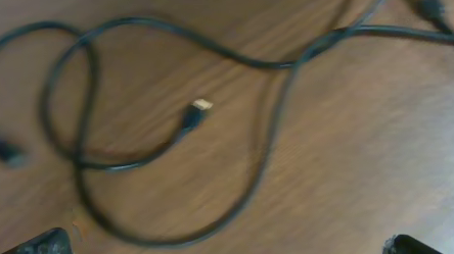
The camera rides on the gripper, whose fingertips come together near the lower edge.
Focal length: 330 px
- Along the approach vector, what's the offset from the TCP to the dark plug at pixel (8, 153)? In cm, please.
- Approximately 16.8 cm
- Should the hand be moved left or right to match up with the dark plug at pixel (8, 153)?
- Left
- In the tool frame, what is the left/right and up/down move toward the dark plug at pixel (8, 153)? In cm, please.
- Left 19.0 cm / down 6.5 cm
